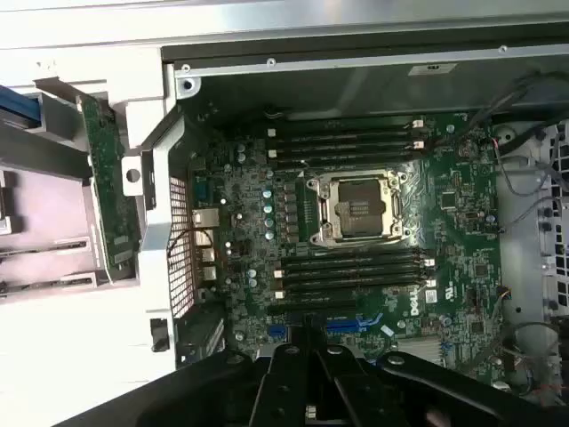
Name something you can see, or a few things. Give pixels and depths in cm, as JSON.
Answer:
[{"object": "motherboard", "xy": [266, 232], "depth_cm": 34.9}, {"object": "CPU socket", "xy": [361, 205], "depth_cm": 35.3}]

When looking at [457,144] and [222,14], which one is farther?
[457,144]

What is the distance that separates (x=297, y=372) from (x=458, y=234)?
0.32m

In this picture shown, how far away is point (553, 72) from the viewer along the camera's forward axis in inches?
10.08

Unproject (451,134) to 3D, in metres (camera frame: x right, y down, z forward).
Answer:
(0.172, -0.085, 0.357)

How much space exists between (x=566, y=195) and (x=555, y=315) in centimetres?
11.8

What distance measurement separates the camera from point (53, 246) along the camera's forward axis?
349mm

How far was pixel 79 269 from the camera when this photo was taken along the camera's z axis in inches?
14.05

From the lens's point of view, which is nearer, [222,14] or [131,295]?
[222,14]

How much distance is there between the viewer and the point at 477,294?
1.175 feet

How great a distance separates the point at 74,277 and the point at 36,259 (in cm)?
5.0

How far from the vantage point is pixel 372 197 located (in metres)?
0.35

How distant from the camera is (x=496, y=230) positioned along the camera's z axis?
0.36m

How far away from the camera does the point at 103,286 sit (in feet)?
1.17

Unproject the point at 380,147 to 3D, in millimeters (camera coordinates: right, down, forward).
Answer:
(98, -71, 352)

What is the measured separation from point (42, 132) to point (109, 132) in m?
0.07

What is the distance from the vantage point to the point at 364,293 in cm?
35.6
